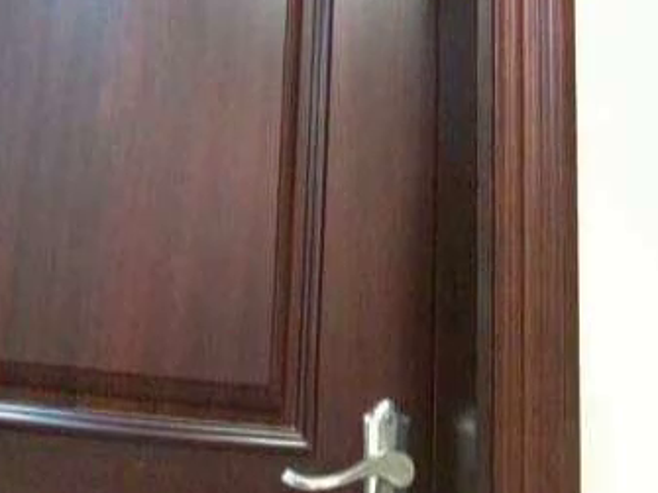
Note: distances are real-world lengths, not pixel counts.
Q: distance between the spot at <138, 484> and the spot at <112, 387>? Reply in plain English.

That's roughly 7.1 centimeters.

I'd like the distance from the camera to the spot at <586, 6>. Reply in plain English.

The camera is 62.4 centimeters from the spot at <586, 6>.

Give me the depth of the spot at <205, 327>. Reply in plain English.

The depth is 60.1 centimeters.

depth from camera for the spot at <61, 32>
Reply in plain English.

Looks like 62.2 centimeters.

